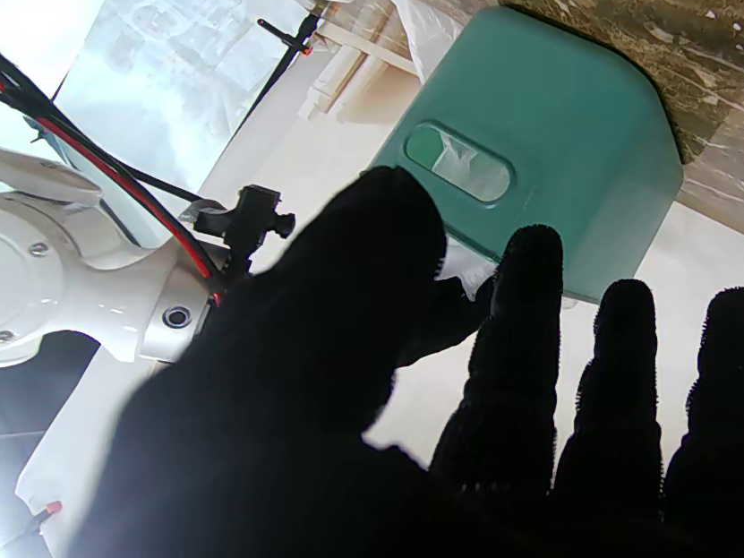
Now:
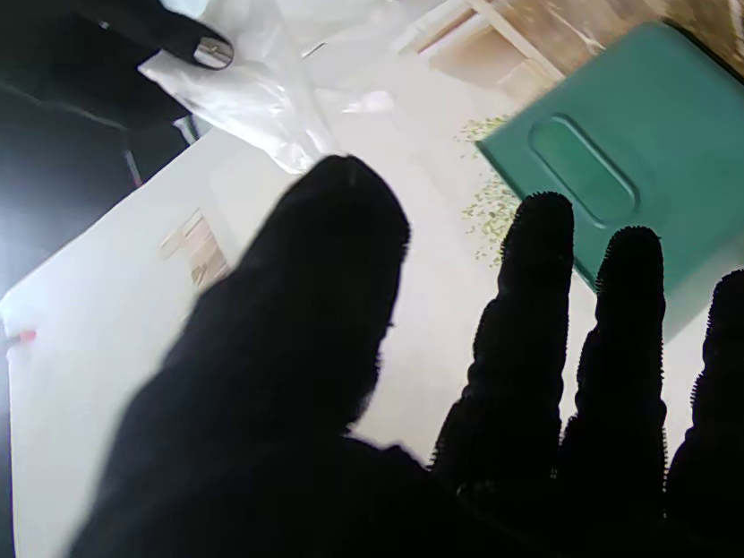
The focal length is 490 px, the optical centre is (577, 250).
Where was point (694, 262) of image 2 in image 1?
[589, 210]
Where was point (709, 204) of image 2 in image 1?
[582, 153]
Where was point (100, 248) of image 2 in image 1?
[91, 399]
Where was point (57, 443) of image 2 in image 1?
out of view
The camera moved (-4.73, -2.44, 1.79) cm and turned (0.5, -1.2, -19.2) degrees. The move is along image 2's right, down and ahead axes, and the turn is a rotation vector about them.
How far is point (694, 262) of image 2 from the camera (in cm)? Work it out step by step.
In image 1: (589, 210)
Lens distortion: small
With the camera's turn undone = (589, 210) rotated by (-0.5, 1.2, 19.2) degrees = (611, 222)
Disparity in x = 611 − 694 = -83 px
Pixels from centre = 611 − 577 = 34 px
Depth = (focal length × move right − pixels from centre × move ahead) / disparity = (490 × (-4.73) − 34 × 1.79) / (-83) = (-2317.7 − 60.86) / (-83) = -2378.56 / (-83) = 28.7 cm
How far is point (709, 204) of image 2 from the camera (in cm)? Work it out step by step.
In image 1: (582, 153)
Lens distortion: small
With the camera's turn undone = (582, 153) rotated by (-0.5, 1.2, 19.2) degrees = (623, 166)
Disparity in x = 623 − 709 = -86 px
Pixels from centre = 623 − 577 = 46 px
Depth = (focal length × move right − pixels from centre × move ahead) / disparity = (490 × (-4.73) − 46 × 1.79) / (-86) = (-2317.7 − 82.34) / (-86) = -2400.04 / (-86) = 27.9 cm
